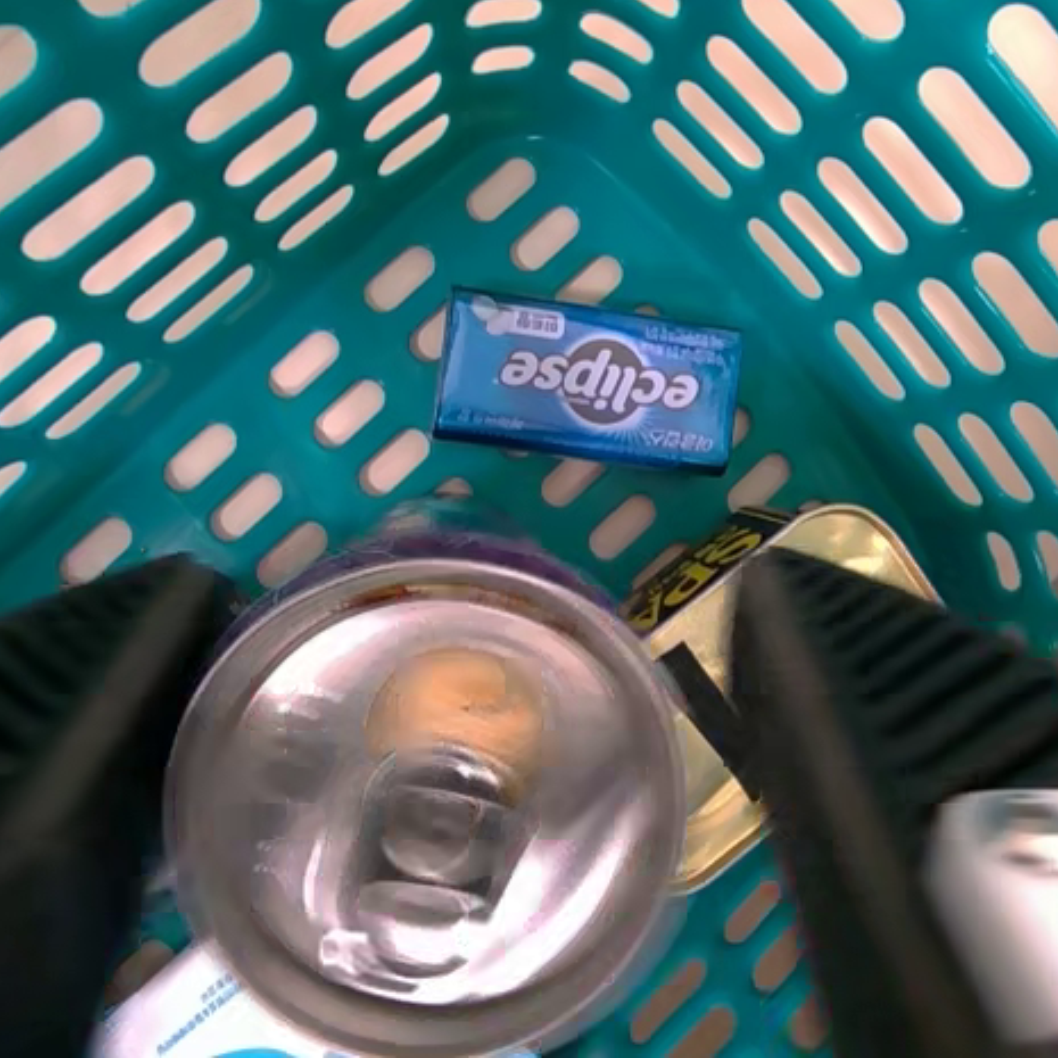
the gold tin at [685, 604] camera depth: 8 inches
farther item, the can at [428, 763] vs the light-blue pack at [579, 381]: the light-blue pack
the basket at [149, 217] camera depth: 6 inches
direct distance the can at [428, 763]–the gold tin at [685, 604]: 5 inches
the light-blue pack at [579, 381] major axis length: 3 inches
